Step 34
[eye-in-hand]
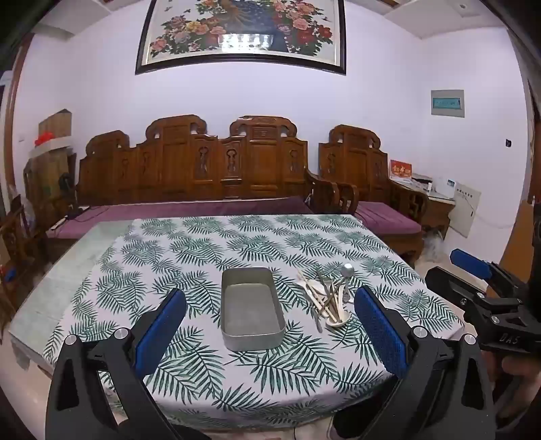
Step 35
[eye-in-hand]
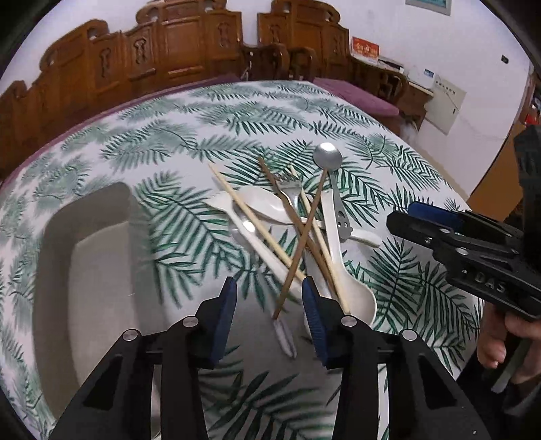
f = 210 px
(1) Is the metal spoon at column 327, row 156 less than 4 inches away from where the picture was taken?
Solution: No.
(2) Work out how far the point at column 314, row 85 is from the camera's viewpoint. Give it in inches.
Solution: Approximately 22.6 inches.
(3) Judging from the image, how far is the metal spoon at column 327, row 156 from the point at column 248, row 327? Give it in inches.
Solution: Approximately 9.0 inches.
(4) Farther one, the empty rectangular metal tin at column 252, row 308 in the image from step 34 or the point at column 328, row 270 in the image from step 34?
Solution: The point at column 328, row 270 in the image from step 34.
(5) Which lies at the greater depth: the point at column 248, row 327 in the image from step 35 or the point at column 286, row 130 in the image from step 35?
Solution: The point at column 286, row 130 in the image from step 35.
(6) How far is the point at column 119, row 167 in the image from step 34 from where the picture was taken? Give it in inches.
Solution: Approximately 53.9 inches.
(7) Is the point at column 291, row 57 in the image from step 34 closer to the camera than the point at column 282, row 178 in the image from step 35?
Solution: No.
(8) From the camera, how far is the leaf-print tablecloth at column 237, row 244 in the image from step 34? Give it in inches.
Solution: Approximately 28.9 inches.
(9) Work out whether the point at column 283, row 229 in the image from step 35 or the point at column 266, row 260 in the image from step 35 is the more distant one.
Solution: The point at column 283, row 229 in the image from step 35.
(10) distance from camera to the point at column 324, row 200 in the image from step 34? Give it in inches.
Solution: Approximately 48.5 inches.
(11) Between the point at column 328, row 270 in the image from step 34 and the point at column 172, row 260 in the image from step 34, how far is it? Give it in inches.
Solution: Approximately 19.5 inches.
